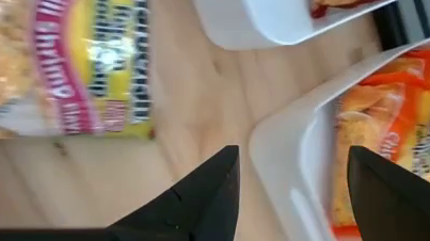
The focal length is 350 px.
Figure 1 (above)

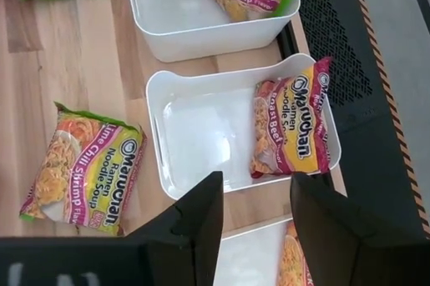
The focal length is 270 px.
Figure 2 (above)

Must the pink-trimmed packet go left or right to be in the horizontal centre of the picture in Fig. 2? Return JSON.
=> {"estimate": "left"}
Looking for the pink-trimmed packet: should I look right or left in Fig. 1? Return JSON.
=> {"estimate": "left"}
